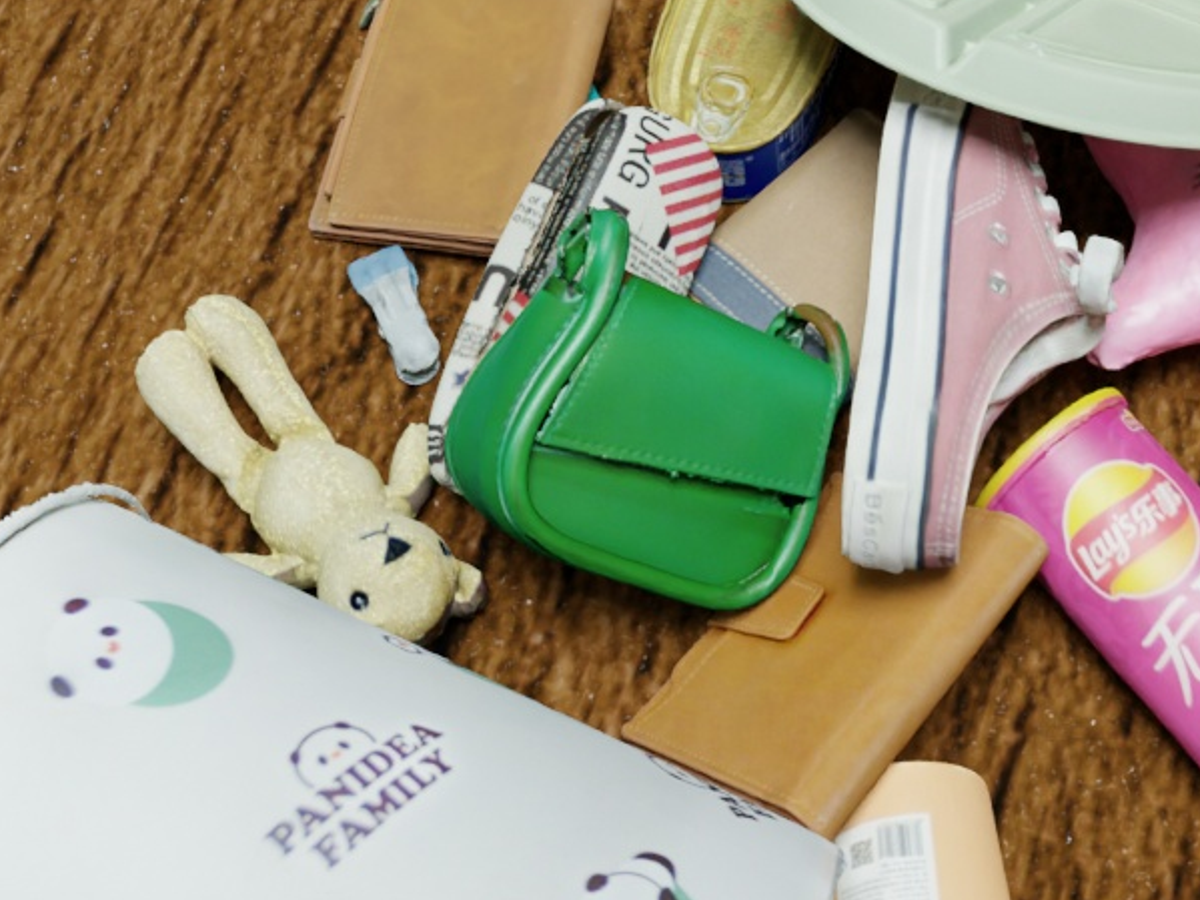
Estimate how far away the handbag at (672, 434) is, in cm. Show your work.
Edges: (477, 364), (813, 526)
True size ≈ 13.1 cm
Size in pixels = sqrt((813 - 477)^2 + (526 - 364)^2) = 373 px
Focal length ≈ 1840 px
Depth = focal length * true size / size in pixels = 1840 * 13.1 / 373 = 64.6 cm
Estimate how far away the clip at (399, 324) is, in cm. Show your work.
Edges: (371, 253), (434, 378)
True size ≈ 5.6 cm
Size in pixels = sqrt((434 - 371)^2 + (378 - 253)^2) = 140 px
Depth = focal length * true size / size in pixels = 1840 * 5.6 / 140 = 73.6 cm
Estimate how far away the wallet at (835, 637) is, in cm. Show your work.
Edges: (972, 508), (746, 798)
True size ≈ 12.8 cm
Size in pixels = sqrt((972 - 746)^2 + (798 - 508)^2) = 368 px
Depth = focal length * true size / size in pixels = 1840 * 12.8 / 368 = 64.0 cm
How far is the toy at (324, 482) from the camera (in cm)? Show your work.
Edges: (138, 358), (486, 597)
True size ≈ 15.5 cm
Size in pixels = sqrt((486 - 138)^2 + (597 - 358)^2) = 422 px
Depth = focal length * true size / size in pixels = 1840 * 15.5 / 422 = 67.6 cm
